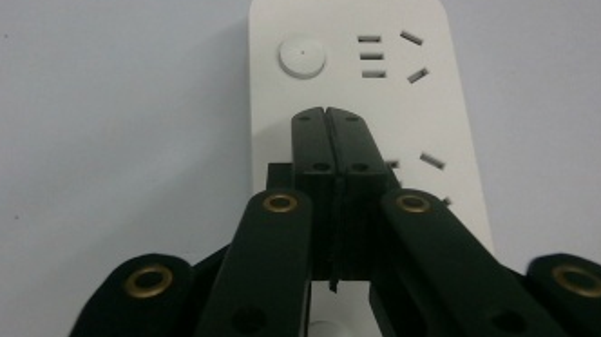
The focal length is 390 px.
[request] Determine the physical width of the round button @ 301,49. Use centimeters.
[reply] 1.5
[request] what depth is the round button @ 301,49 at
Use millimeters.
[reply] 130
